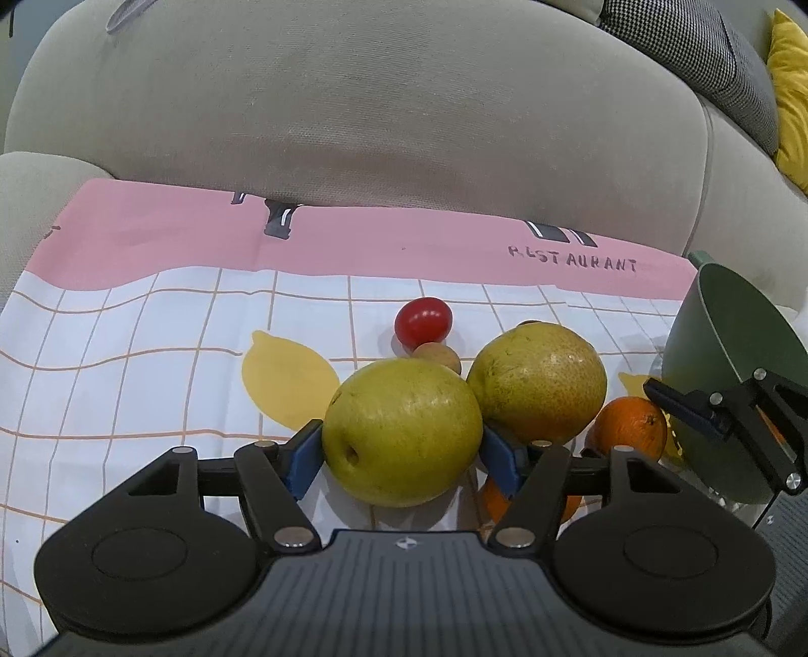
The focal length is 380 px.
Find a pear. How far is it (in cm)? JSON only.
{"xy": [402, 427], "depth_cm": 11.2}
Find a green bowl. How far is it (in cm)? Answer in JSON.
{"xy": [727, 331], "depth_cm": 25.0}
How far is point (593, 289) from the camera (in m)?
0.305
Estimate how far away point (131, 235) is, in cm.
24.2
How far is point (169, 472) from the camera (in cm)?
7.9
